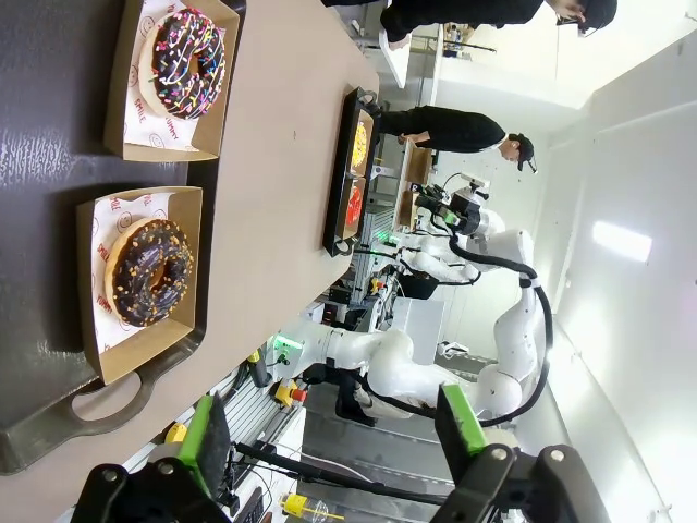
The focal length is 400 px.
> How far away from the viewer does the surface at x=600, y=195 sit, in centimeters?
Its depth is about 317.3cm.
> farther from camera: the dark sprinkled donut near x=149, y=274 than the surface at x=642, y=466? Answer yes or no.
No.
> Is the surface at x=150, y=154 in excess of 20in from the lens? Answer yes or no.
No.
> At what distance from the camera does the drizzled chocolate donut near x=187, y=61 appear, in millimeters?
Roughly 254mm from the viewpoint.
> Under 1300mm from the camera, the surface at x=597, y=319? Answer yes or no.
No.
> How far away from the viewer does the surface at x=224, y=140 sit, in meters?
Estimated at 0.410m.
